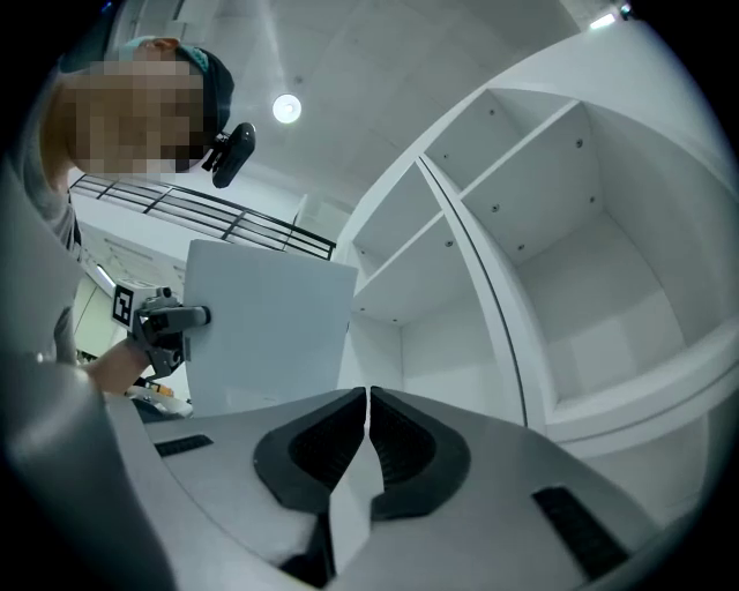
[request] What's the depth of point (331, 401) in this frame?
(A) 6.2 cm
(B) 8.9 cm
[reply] (B) 8.9 cm
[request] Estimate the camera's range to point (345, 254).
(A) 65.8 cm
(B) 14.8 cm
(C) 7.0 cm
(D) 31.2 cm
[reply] (A) 65.8 cm
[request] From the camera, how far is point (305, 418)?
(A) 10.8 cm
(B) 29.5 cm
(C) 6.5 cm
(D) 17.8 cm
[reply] (C) 6.5 cm
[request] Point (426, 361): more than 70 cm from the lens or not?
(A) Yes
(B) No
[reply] (B) No
